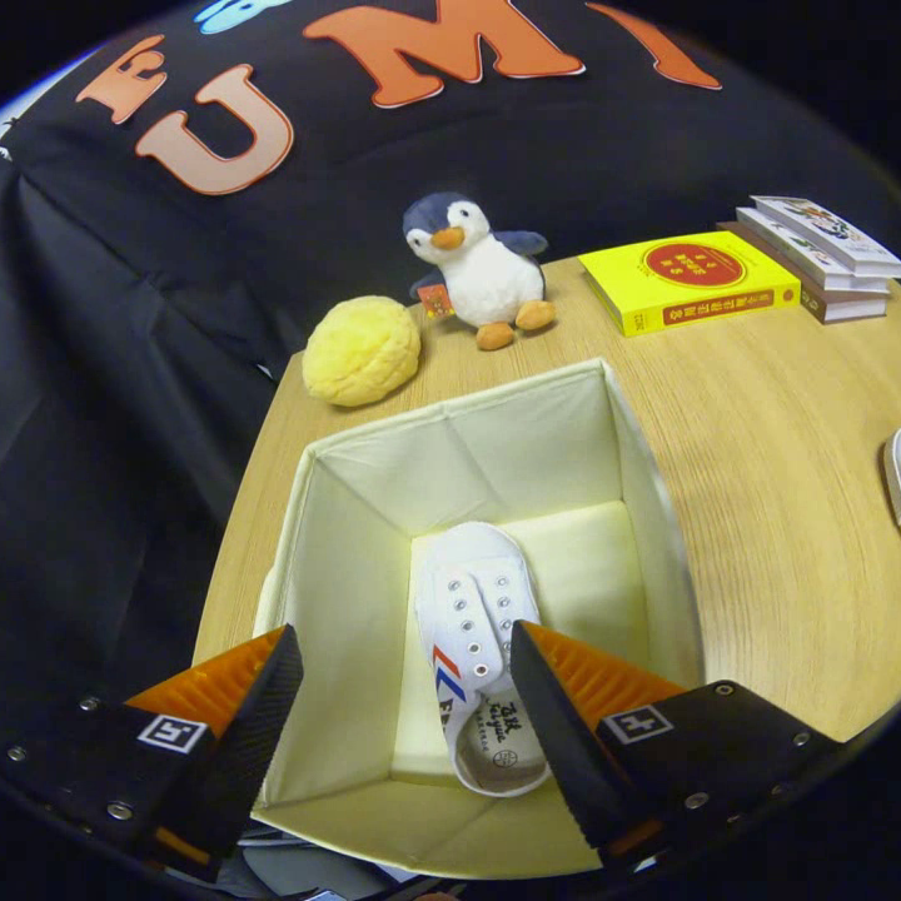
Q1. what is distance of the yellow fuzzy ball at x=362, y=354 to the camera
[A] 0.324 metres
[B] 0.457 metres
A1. B

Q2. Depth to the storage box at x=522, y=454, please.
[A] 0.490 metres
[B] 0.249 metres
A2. B

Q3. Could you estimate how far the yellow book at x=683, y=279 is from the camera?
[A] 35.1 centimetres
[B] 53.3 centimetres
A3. A

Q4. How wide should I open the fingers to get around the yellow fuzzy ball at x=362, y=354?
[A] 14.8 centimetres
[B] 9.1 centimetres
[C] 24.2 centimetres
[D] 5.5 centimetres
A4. A

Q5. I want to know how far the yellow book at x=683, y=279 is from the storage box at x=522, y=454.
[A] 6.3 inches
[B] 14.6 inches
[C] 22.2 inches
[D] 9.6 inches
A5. B

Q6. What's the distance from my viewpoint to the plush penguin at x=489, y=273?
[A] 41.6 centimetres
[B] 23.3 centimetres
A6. A

